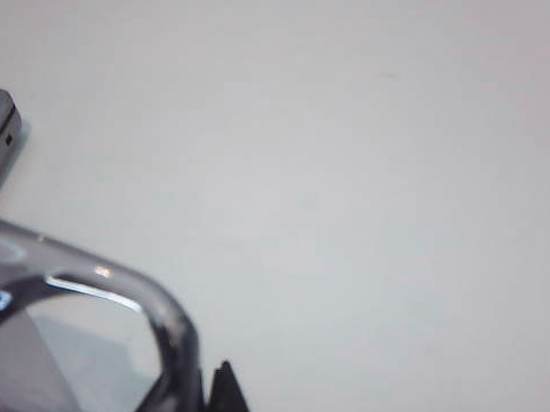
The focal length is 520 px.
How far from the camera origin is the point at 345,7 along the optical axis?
11.33 inches

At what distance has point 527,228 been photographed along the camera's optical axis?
0.618 ft

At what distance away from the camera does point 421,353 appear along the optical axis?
0.161m

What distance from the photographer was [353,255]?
0.602 ft

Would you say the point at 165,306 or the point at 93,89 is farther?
the point at 93,89

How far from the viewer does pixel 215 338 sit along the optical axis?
165 millimetres

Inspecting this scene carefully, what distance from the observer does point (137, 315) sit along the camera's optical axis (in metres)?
0.167

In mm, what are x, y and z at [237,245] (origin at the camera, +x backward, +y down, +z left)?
(-187, 14, 14)

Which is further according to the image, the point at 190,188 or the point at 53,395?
the point at 190,188

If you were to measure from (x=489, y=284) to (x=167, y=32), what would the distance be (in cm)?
20.6

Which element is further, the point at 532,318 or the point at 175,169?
the point at 175,169

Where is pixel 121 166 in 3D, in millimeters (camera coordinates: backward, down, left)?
(-215, -17, 64)

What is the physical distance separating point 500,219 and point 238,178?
3.85 inches

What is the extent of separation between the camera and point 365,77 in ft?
0.812

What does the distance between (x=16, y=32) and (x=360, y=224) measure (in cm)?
22.8

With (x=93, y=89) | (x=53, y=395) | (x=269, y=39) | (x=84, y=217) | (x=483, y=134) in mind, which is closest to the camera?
(x=53, y=395)

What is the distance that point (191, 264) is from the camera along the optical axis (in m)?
0.183

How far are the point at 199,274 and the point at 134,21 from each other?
177 millimetres

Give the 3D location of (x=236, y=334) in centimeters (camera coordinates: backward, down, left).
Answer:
(-16.6, 4.1, 1.2)

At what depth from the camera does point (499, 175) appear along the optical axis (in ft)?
0.673

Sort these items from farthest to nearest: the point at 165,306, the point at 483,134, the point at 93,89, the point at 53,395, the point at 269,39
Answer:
the point at 269,39
the point at 93,89
the point at 483,134
the point at 165,306
the point at 53,395

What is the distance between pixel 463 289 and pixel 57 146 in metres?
0.173

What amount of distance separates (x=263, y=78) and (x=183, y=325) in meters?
0.133
